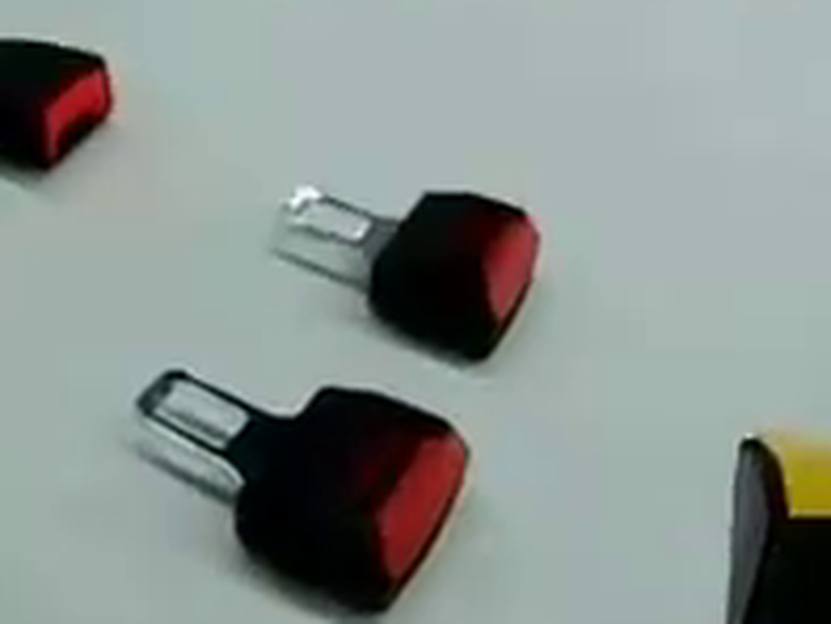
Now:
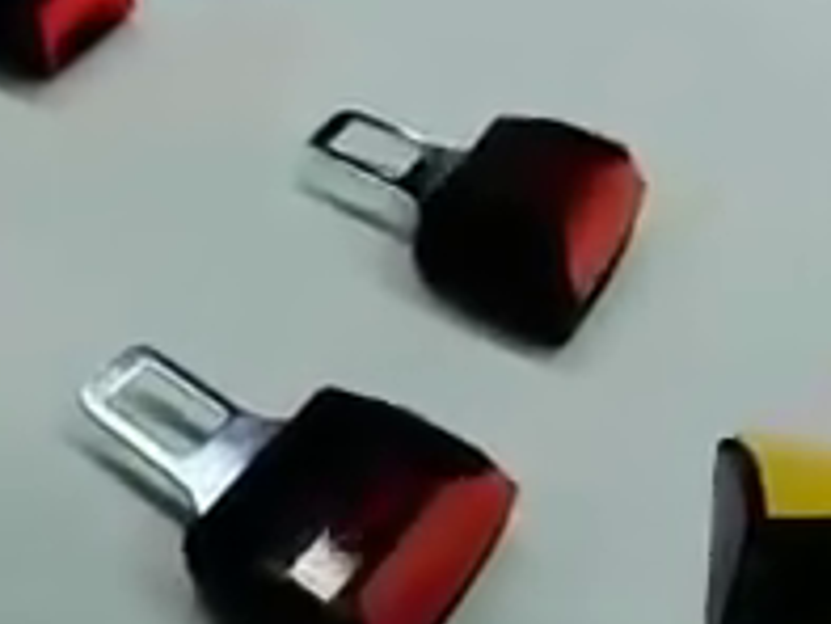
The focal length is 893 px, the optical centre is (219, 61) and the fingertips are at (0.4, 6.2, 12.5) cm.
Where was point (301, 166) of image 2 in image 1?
[273, 236]
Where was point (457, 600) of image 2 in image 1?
[436, 535]
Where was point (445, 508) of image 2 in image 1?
[422, 459]
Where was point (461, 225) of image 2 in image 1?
[404, 274]
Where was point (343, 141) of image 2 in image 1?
[307, 216]
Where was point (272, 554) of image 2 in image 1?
[306, 499]
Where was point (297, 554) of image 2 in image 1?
[324, 496]
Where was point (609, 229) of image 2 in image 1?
[517, 273]
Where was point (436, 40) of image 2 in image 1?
[366, 134]
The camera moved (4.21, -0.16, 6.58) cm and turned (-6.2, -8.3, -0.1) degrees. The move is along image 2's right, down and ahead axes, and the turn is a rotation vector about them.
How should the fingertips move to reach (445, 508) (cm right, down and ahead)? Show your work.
Same point in image 1: (422, 459)
Lens distortion: large, but it has little effect on this depth
Corrected for the turn = (422, 459) rotated by (6.2, 8.3, 0.1) degrees = (551, 363)
Parallax in y = 363 - 508 = -145 px
Pixels from centre = 363 - 61 = 302 px
Depth = (focal length · move down - pixels from centre · move ahead) / parallax = (893 · (-0.16) - 302 · 6.58) / (-145) = (-142.88 - 1987.16) / (-145) = -2130.04 / (-145) = 14.7 cm
Right of the camera ≈ 4.2 cm
Down from the camera ≈ 8.3 cm
Offset = (right, down, depth) - fingertips = (4.2, 8.3, 14.7) - (0.4, 6.2, 12.5) = (3.8, 2.1, 2.2) cm
Is that point where the fingertips would close? no
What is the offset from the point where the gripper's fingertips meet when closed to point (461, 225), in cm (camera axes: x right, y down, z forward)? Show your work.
Same point in image 1: (404, 274)
Lens distortion: small
Corrected for the turn = (404, 274) rotated by (6.2, 8.3, 0.1) degrees = (539, 181)
Parallax in x = 539 - 461 = 78 px
Pixels from centre = 539 - 219 = 320 px
Depth = (focal length · move right - pixels from centre · move ahead) / parallax = (893 · 4.21 - 320 · 6.58) / 78 = (3759.53 - 2105.6) / 78 = 1653.93 / 78 = 21.2 cm
Right of the camera ≈ 6.0 cm
Down from the camera ≈ 4.0 cm
Offset = (right, down, depth) - fingertips = (6.0, 4.0, 21.2) - (0.4, 6.2, 12.5) = (5.6, -2.2, 8.7) cm
Is that point where the fingertips would close? no
